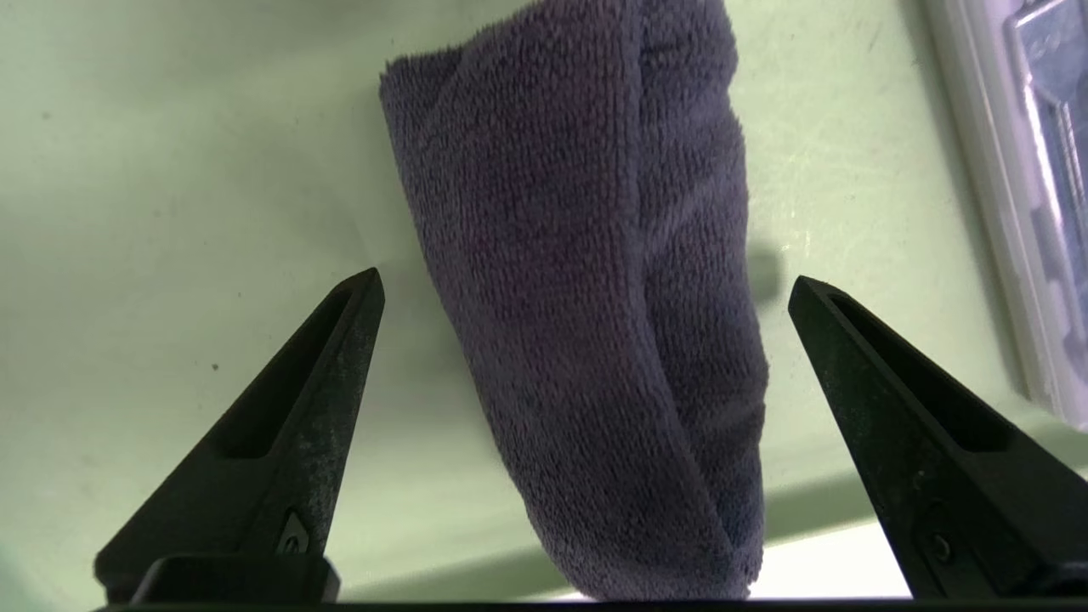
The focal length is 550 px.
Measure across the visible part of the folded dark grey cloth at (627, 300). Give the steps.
True size ≈ 5.4 cm
Endpoints: (450, 318), (748, 289)
Size in pixels = √((748 − 450)² + (318 − 289)²) = 299 px
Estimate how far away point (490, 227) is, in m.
0.087
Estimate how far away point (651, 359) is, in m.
0.087
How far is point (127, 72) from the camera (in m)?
0.114
